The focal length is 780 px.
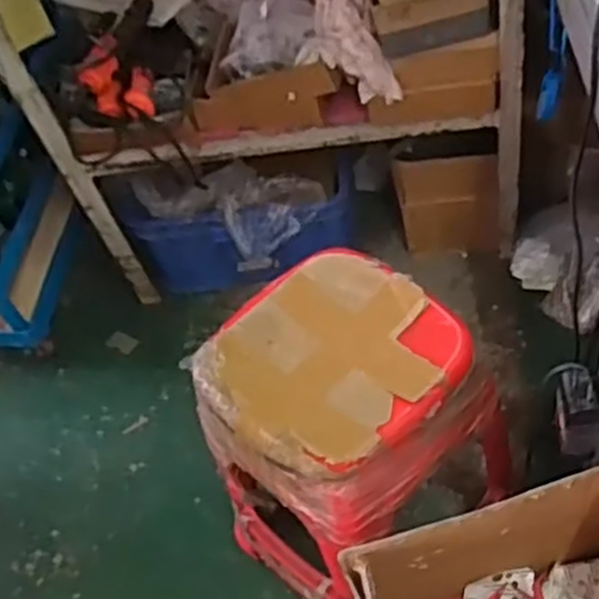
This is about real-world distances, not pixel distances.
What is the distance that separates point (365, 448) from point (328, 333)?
0.17m

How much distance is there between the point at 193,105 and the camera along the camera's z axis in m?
1.40

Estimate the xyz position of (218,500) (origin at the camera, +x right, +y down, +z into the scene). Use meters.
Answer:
(-0.136, 0.349, 1.353)

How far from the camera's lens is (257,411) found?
89.2 centimetres

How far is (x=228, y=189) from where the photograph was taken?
59.79 inches

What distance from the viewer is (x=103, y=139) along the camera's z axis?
1.38 metres

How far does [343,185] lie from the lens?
158.0 cm

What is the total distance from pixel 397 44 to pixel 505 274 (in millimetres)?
508

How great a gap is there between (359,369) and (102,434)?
2.447 ft

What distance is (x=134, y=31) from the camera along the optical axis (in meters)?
1.47

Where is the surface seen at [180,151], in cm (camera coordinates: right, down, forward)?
(-17.8, -22.6, 140.8)

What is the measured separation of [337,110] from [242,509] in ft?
2.19

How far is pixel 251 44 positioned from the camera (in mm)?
1348

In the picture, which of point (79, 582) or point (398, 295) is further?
point (79, 582)

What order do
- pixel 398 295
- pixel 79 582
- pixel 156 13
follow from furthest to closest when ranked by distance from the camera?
pixel 156 13, pixel 79 582, pixel 398 295

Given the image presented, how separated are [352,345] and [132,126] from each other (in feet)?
2.04

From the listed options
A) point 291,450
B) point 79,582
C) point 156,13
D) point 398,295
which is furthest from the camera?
point 156,13

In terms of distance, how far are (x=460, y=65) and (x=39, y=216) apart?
2.749 feet

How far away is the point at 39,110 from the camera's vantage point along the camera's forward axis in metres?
1.36

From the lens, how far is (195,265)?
1.68 m

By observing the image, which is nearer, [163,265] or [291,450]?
[291,450]

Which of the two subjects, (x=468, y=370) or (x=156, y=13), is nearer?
(x=468, y=370)

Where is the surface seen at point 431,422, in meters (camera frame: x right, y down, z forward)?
(0.151, 0.141, 0.874)
